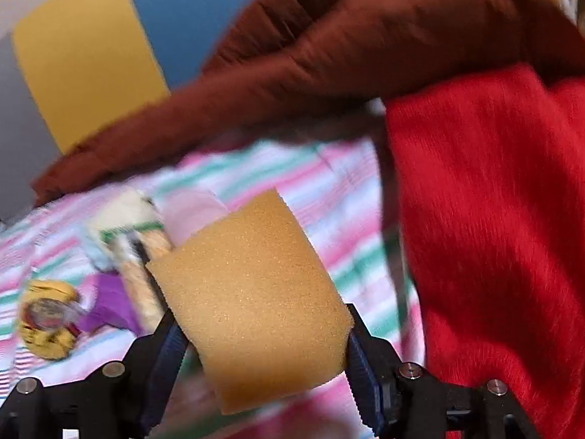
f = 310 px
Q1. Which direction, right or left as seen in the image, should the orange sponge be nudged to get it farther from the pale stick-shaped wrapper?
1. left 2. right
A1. 2

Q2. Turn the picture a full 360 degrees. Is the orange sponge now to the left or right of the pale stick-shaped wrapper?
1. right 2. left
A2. 1

